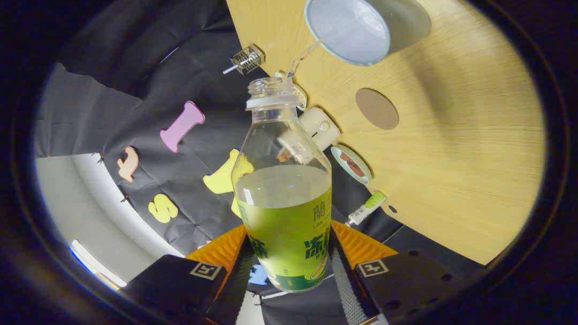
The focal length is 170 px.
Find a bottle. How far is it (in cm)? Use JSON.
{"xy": [280, 175], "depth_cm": 7.6}
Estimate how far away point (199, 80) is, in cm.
70.0
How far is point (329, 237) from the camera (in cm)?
10.0
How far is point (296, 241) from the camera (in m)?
0.08
